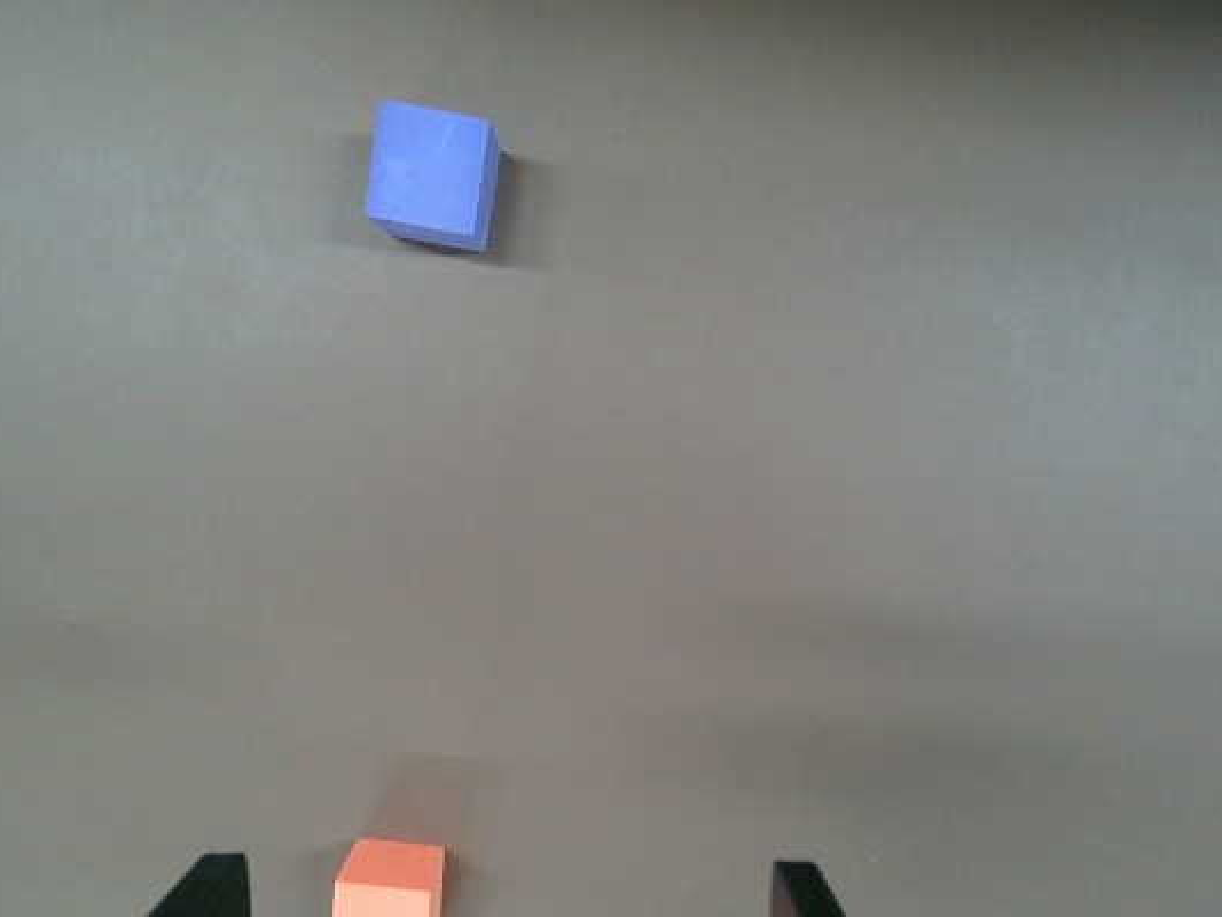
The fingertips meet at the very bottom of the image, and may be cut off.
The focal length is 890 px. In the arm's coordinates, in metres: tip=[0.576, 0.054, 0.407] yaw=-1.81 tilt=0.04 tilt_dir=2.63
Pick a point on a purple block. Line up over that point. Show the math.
Purple block: at (436, 175)
Going straight down, the gripper lands at: (560, 548)
Gap right in the image ≈ -0.062 m
Gap up in the image ≈ 0.211 m
Image right, in the arm's axes = (cos(yaw), sin(yaw)) = (cos(-1.81), sin(-1.81)) = (-0.237, -0.972)
Image up, in the arm's axes = (-sin(yaw), cos(yaw)) = (0.972, -0.237)
Move = gap right × image right + gap up × image up = -0.062 × (-0.237, -0.972) + 0.211 × (0.972, -0.237) = (0.220, 0.010) m
Target = tip + move = (0.576, 0.054) + (0.220, 0.010) = (0.796, 0.064) m
Length of the move = √(0.220² + 0.010²) = 0.220 m
Lined up before the move (within 0.02 m)? 0.220 ≥ 0.02, so no
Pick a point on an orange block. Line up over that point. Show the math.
Orange block: at (386, 906)
Going straight down, the gripper lands at: (560, 548)
Gap right in the image ≈ -0.110 m
Gap up in the image ≈ -0.217 m
Image right, in the arm's axes = (cos(yaw), sin(yaw)) = (cos(-1.81), sin(-1.81)) = (-0.237, -0.972)
Image up, in the arm's axes = (-sin(yaw), cos(yaw)) = (0.972, -0.237)
Move = gap right × image right + gap up × image up = -0.110 × (-0.237, -0.972) + (-0.217) × (0.972, -0.237) = (-0.185, 0.158) m
Target = tip + move = (0.576, 0.054) + (-0.185, 0.158) = (0.391, 0.212) m
Length of the move = √((-0.185)² + 0.158²) = 0.243 m
Lined up before the move (within 0.02 m)? 0.243 ≥ 0.02, so no
